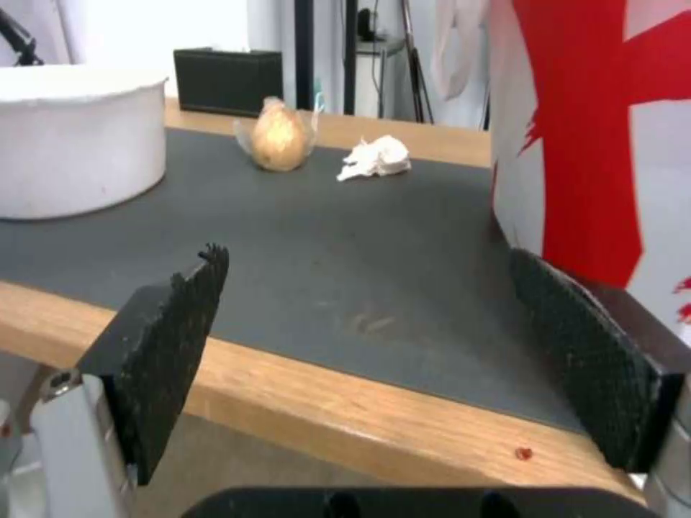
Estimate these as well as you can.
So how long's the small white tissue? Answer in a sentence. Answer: I'd say 3.5 inches.
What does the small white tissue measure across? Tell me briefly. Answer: The small white tissue: about 1.7 inches.
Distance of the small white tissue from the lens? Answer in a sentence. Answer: I'd estimate 19.1 inches.
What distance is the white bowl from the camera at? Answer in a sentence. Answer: The depth is 13.1 inches.
